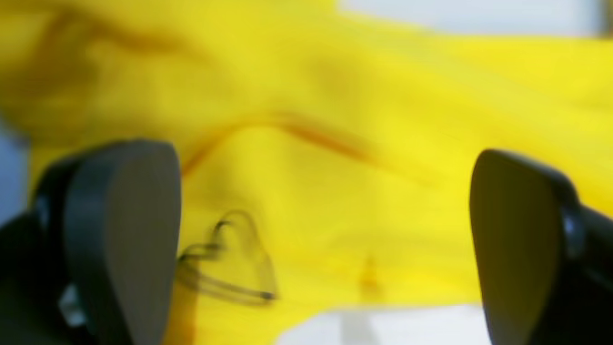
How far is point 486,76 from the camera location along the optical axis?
0.231m

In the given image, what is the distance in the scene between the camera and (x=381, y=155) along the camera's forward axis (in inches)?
8.61

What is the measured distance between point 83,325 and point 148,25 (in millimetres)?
190

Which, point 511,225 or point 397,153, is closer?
point 511,225

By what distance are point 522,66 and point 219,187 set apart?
0.497 feet

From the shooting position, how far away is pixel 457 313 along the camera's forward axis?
22.8cm

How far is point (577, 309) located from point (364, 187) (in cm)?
14.4

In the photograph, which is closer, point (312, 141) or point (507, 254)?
point (507, 254)

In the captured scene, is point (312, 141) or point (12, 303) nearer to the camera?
point (12, 303)

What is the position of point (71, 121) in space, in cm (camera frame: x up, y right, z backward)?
(2.4, -11.2, -24.6)

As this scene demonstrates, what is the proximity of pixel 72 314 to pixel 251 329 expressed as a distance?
14.6 centimetres

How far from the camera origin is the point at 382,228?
21.0cm

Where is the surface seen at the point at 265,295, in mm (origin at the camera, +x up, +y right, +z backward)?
(-53, -18, -210)

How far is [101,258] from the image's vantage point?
0.239 ft

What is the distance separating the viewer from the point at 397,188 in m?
0.214

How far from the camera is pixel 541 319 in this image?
7.6 centimetres

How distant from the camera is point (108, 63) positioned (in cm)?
24.5

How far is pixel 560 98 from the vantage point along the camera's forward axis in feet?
0.766

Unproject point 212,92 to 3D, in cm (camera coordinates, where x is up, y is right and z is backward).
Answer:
(3.6, -4.2, -23.3)

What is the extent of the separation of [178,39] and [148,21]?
0.054 feet

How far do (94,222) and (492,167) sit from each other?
0.072 m
